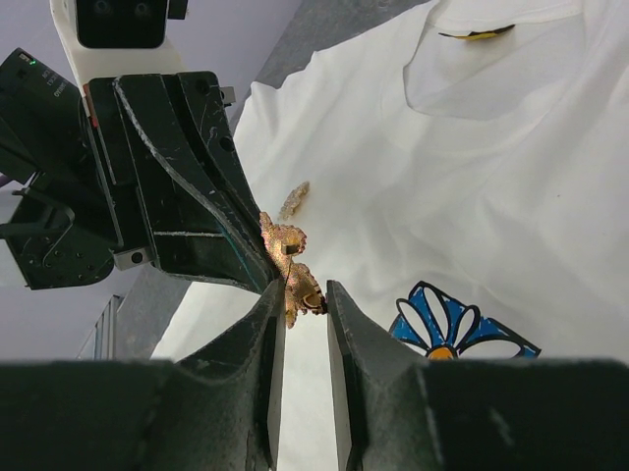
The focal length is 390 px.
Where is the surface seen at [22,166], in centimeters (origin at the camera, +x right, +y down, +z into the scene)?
(-18.6, -4.5, 24.3)

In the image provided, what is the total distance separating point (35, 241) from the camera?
0.26 meters

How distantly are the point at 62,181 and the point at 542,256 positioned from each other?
0.28 metres

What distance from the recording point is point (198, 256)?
0.20 m

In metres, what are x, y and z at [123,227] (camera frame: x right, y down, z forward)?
(-0.100, -0.005, 0.203)

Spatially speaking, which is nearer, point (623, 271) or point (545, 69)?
point (623, 271)

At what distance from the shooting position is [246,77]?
674 millimetres

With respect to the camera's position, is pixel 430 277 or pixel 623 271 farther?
pixel 430 277

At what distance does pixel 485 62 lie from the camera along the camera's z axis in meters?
0.26

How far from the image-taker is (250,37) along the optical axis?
65.2 cm

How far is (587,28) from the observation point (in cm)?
20.1

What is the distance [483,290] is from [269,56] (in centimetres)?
54.7

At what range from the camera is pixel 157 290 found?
0.59m

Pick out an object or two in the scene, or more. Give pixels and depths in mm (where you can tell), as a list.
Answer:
- tan neck label (477, 35): 266 mm
- brooch (291, 257)

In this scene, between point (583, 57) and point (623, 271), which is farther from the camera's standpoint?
point (583, 57)

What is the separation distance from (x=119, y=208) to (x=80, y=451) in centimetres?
19.3

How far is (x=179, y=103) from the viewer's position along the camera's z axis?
0.630 feet

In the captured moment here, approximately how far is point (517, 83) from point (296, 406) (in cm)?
25.5
